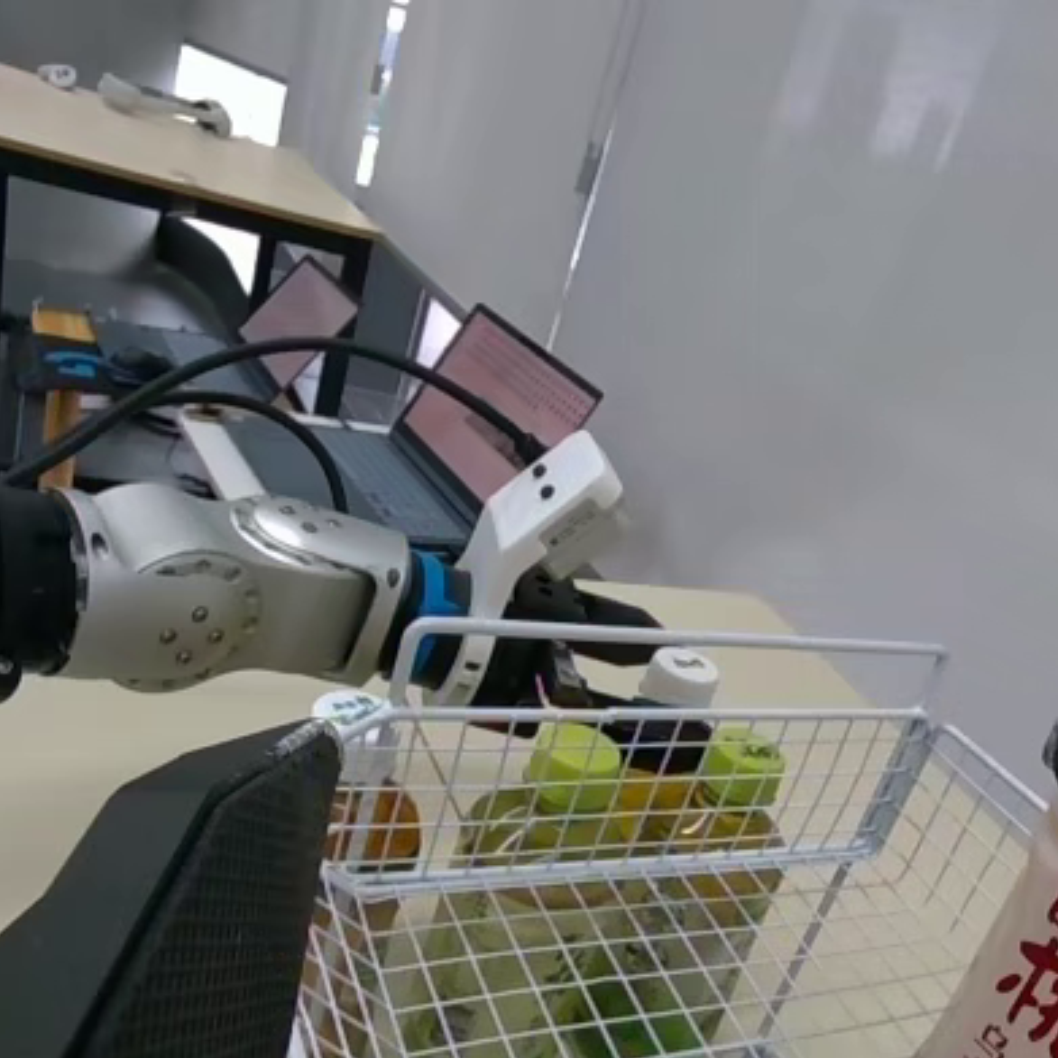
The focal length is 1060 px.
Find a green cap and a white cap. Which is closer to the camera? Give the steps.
Green cap: at (577, 764), depth ≈ 34.0 cm
White cap: at (680, 677), depth ≈ 40.5 cm
Compare the depths: 34.0 < 40.5
Closer: green cap
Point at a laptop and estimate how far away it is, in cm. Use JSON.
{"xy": [420, 480], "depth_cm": 120.2}
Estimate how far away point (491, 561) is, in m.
0.371
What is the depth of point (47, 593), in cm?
30.3
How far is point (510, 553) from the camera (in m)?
0.366
